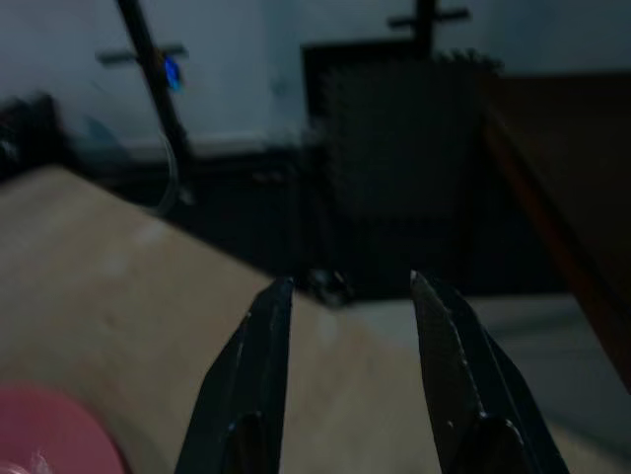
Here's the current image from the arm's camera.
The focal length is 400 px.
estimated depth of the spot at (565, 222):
0.403 metres.
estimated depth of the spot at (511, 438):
0.064 metres.
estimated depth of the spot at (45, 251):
0.361 metres.
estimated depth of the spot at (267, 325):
0.084 metres.
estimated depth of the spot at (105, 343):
0.284 metres.
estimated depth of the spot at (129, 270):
0.339 metres.
